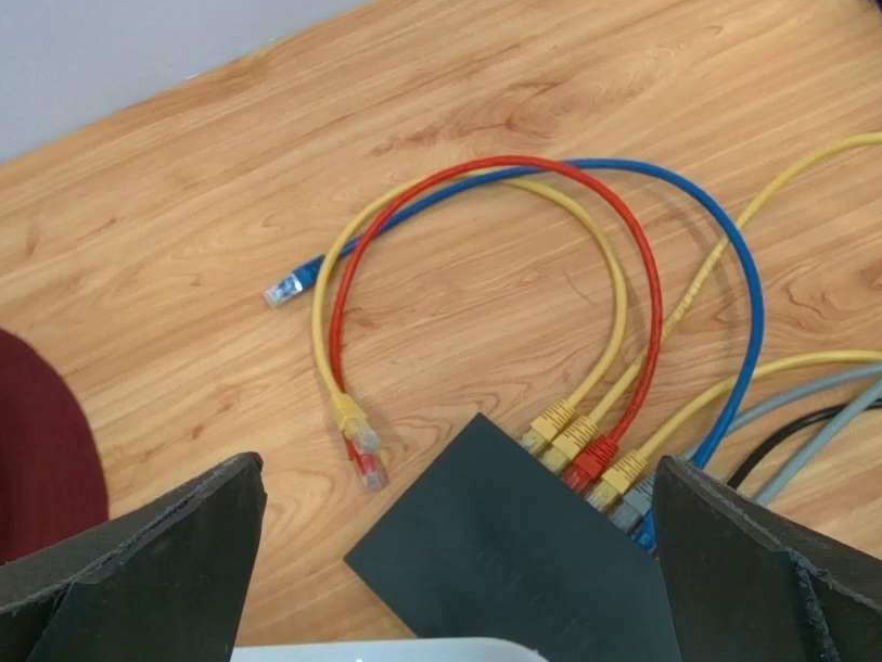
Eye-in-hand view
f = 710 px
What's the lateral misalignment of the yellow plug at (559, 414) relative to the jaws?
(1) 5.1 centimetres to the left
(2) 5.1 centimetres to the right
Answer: 2
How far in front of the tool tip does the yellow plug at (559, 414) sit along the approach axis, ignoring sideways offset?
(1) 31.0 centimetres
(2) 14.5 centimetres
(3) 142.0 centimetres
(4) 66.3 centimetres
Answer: 2
